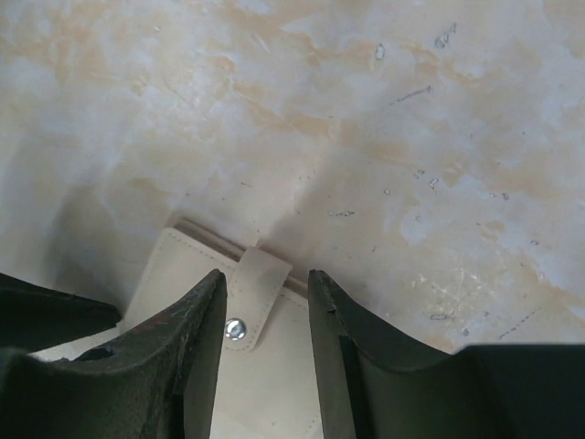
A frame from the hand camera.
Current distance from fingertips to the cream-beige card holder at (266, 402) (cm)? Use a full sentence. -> The gap from the gripper tips to the cream-beige card holder at (266, 402) is around 7.0 cm.
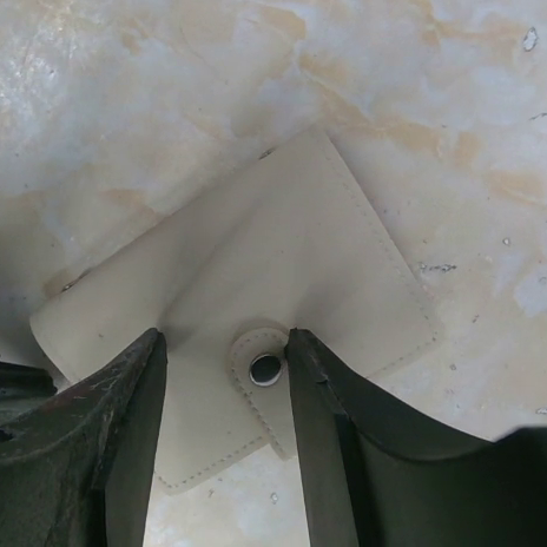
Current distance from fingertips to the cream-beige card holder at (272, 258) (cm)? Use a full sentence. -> The gap from the gripper tips to the cream-beige card holder at (272, 258) is around 2.6 cm.
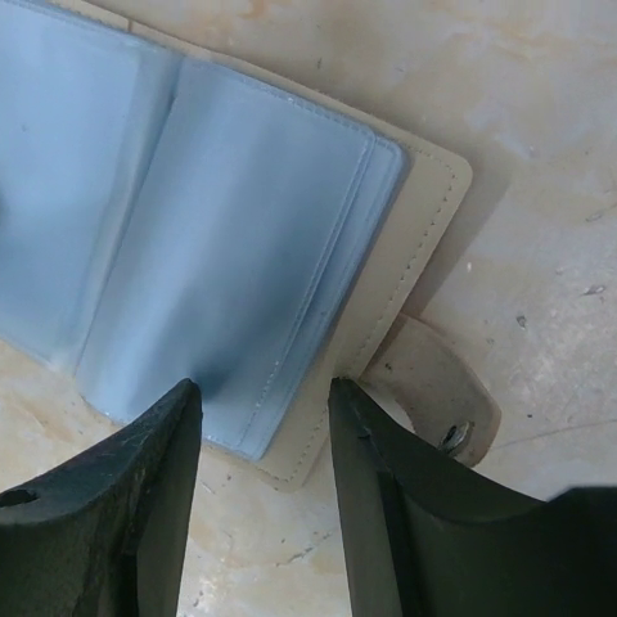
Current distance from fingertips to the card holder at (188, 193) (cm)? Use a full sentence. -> The gap from the gripper tips to the card holder at (188, 193) is around 5.6 cm.
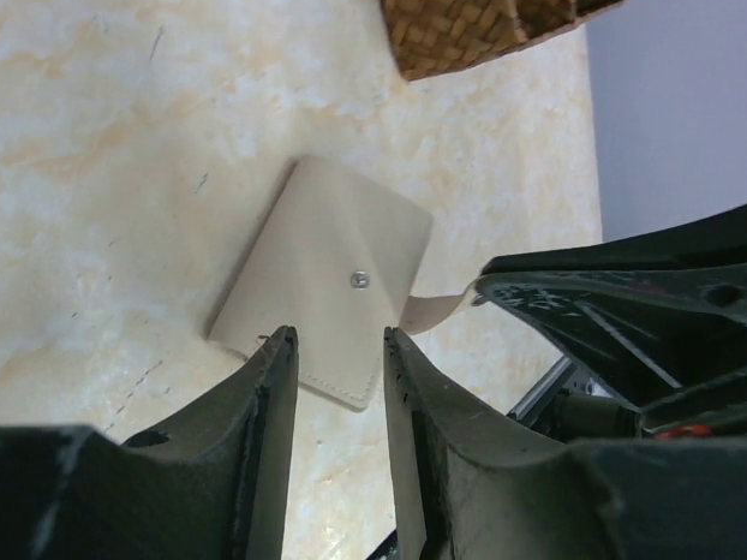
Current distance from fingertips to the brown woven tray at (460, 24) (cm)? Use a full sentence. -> The gap from the gripper tips to the brown woven tray at (460, 24) is around 22.7 cm.
